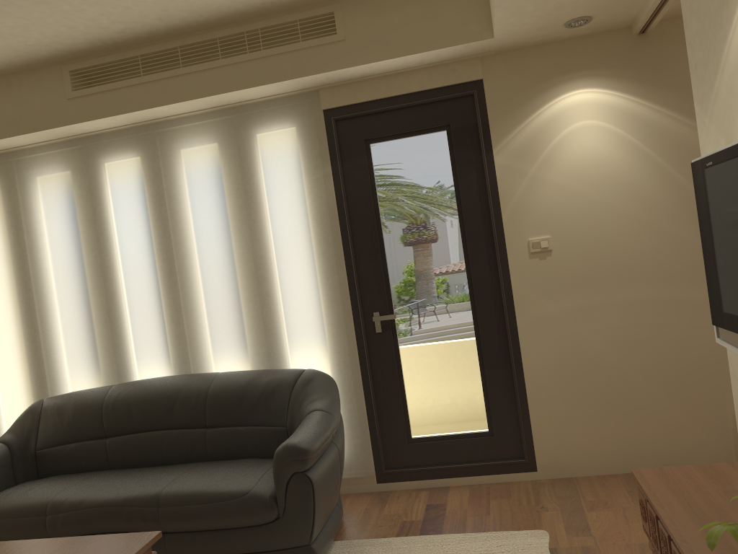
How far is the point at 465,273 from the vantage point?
400 centimetres

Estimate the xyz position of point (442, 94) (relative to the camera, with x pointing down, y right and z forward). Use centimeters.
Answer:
(-112, 45, 392)

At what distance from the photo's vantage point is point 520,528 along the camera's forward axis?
329 centimetres

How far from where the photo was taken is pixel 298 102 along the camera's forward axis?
4070mm

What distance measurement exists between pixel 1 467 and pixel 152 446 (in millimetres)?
940

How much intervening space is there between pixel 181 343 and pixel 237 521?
4.94 feet

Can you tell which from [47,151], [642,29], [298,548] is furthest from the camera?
[47,151]

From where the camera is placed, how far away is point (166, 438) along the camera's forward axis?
3.87 m

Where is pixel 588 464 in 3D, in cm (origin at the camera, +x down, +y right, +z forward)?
(113, 133, 386)

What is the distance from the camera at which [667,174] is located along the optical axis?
12.1ft

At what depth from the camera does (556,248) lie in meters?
3.84

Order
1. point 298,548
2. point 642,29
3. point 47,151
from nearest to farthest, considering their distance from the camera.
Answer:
point 298,548, point 642,29, point 47,151

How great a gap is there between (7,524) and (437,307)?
2685 mm

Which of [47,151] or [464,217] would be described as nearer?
[464,217]

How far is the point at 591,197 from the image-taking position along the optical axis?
12.4 ft

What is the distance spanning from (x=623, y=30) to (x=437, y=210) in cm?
149

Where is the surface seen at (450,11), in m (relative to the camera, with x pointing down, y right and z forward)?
(-1.49, 0.46, 3.59)

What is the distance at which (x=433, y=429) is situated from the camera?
13.4 feet

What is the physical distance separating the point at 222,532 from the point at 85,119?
8.70 feet

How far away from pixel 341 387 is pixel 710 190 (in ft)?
8.08

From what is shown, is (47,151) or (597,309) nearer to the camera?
(597,309)

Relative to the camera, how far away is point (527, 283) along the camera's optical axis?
153 inches

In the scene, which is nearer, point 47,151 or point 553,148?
point 553,148
